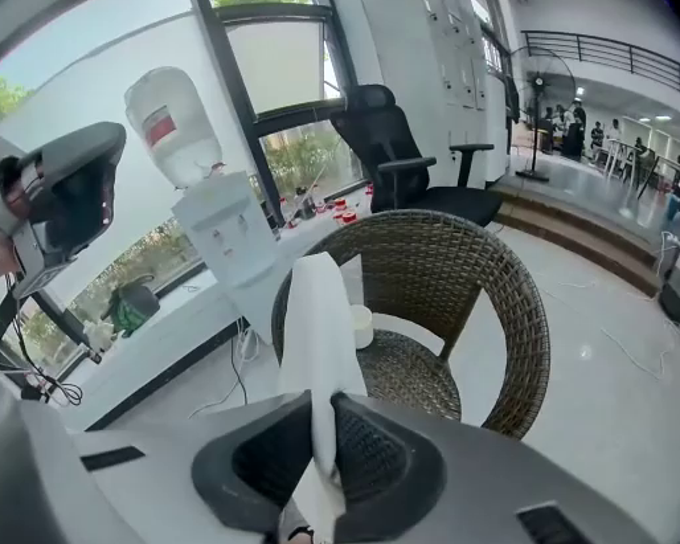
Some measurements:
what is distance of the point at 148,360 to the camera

81.0 centimetres.

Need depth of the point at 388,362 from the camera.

46.7 centimetres.

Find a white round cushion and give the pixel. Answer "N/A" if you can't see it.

N/A

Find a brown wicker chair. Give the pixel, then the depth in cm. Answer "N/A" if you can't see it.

479,272, 34.0 centimetres

